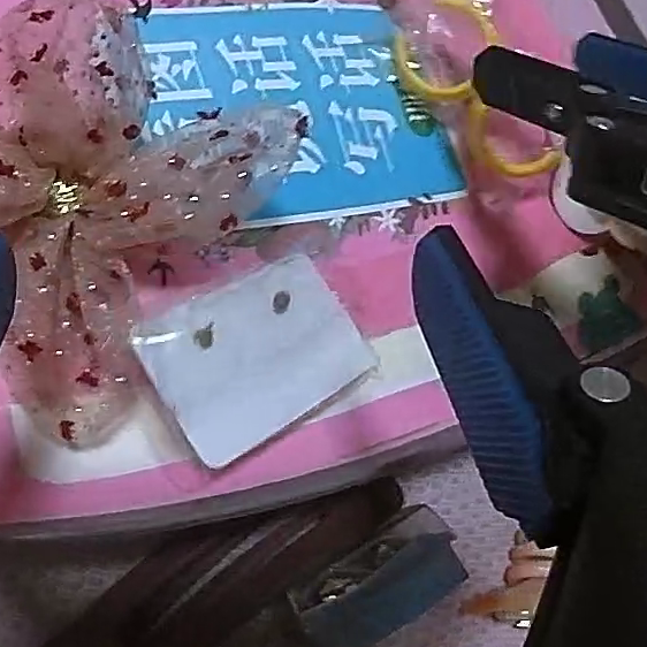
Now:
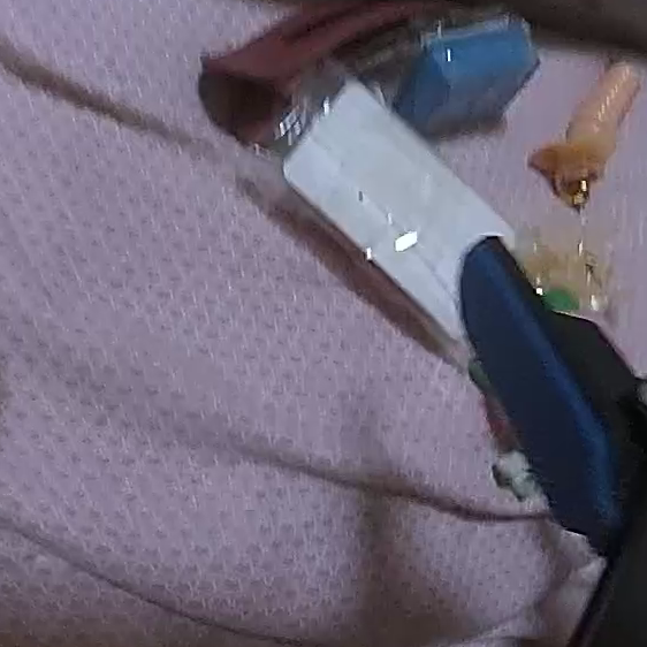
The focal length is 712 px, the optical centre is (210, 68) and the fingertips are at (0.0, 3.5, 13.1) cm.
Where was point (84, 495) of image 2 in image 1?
out of view
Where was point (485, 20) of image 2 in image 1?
[394, 549]
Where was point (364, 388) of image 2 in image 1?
out of view
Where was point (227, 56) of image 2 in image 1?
out of view
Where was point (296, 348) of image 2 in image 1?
out of view
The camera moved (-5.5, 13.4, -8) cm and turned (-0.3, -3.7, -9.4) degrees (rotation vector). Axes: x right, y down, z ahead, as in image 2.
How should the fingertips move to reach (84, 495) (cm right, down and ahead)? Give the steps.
In image 1: out of view, so can't triangulate
Depth by eye ≈ 13.5 cm
Right of the camera ≈ -2.8 cm
Down from the camera ≈ 9.5 cm
From the fingertips = (right, down, depth) − fingertips = (-2.8, 9.5, 13.5) − (0.0, 3.5, 13.1) = (-2.8, 6.0, 0.4) cm
Is that point where the fingertips would close? no
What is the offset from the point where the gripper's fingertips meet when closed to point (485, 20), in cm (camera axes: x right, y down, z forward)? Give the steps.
In image 1: (394, 549)
Lens distortion: too large to triangulate
Depth by eye ≈ 21.4 cm
Right of the camera ≈ 8.8 cm
Down from the camera ≈ -1.5 cm
From the fingertips = (right, down, depth) − fingertips = (8.8, -1.5, 21.4) − (0.0, 3.5, 13.1) = (8.8, -5.0, 8.3) cm
Is that point where the fingertips would close? no
